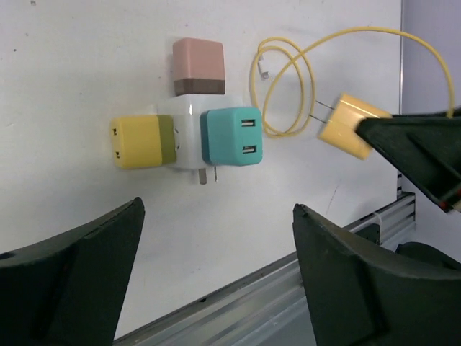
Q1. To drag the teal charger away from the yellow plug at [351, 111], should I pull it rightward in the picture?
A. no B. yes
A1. A. no

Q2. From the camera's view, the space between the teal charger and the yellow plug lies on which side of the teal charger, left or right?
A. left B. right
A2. B. right

